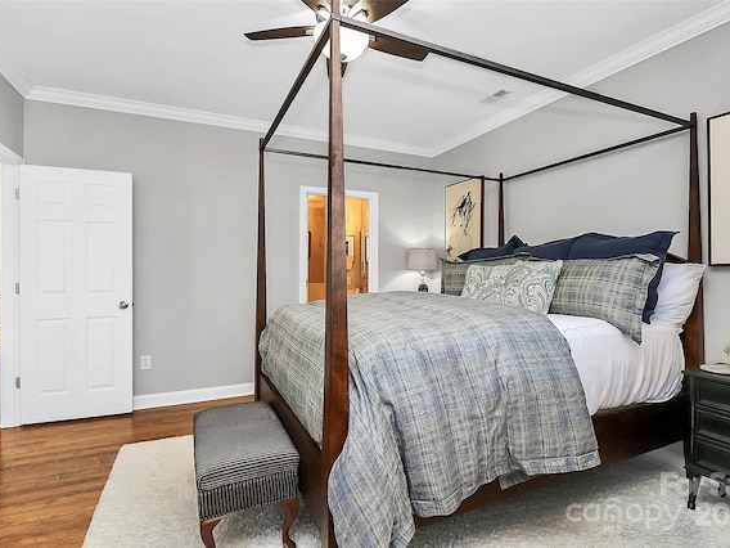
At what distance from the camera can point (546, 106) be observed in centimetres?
360

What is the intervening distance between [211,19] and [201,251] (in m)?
2.10

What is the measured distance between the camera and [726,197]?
233 centimetres

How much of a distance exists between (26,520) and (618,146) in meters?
3.90

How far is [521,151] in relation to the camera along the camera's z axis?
3876 mm

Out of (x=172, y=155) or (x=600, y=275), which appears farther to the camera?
(x=172, y=155)

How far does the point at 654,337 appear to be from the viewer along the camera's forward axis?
220 centimetres

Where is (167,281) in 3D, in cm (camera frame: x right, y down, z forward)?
(-179, 6, 406)

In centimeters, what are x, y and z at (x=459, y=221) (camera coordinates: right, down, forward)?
(102, -56, 469)

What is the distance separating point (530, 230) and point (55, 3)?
3.58m

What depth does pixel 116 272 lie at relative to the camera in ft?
12.3

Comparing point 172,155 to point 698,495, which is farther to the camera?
point 172,155

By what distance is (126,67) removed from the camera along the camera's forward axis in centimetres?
326

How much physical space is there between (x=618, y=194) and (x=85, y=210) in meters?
4.08

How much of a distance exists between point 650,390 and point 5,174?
15.1 feet

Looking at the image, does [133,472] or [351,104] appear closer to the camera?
[133,472]

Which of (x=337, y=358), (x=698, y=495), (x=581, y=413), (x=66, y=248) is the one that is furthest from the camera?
(x=66, y=248)

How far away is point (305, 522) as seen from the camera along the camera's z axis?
2.02 m

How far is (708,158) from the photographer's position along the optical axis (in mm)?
2405

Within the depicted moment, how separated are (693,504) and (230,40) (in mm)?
3680

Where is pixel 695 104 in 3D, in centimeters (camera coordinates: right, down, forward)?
(196, -100, 252)

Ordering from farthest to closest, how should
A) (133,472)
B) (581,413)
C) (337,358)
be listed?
(133,472) > (581,413) > (337,358)

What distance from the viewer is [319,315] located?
2.30 metres
